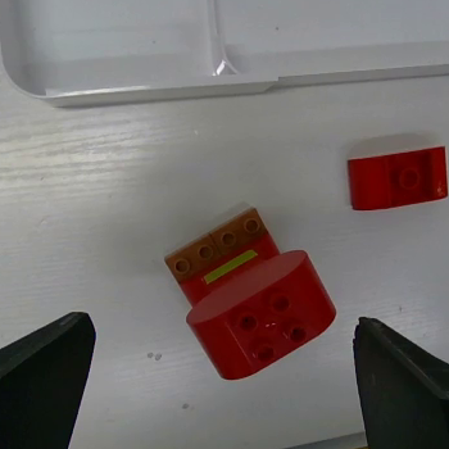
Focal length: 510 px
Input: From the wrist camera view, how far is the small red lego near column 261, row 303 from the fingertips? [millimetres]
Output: Something like 66 millimetres.
